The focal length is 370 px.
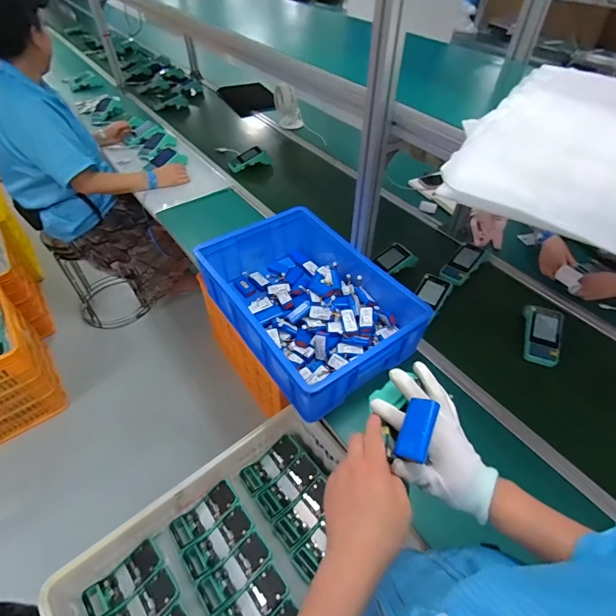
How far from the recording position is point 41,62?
1.295 meters

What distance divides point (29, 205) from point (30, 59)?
498 millimetres

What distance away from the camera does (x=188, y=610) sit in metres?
0.806

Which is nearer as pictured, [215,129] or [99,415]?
[99,415]

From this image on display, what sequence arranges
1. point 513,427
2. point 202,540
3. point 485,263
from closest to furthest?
1. point 513,427
2. point 202,540
3. point 485,263

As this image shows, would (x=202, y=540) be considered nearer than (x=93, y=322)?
Yes

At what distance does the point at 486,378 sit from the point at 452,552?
0.555 m

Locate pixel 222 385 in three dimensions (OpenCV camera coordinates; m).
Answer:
(-0.480, 0.436, 2.092)

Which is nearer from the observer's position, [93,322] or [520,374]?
[520,374]

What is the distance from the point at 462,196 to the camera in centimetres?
45.8

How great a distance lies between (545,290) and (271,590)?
3.603ft

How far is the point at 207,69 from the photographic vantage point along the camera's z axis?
2441 millimetres

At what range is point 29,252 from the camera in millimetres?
2176

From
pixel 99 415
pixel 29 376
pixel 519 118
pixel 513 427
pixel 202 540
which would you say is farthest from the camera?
pixel 99 415

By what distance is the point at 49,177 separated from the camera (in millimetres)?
1336

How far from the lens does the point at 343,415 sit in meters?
0.806

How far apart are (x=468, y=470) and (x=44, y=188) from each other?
64.01 inches

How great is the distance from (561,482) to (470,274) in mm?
591

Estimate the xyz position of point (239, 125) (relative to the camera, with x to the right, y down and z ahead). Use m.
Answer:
(-0.385, -1.029, 2.087)

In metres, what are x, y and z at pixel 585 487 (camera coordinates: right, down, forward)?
(0.550, 0.356, 0.719)

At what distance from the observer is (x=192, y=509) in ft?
3.187

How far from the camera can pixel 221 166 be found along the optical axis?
1610 mm

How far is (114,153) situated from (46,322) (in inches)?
35.80
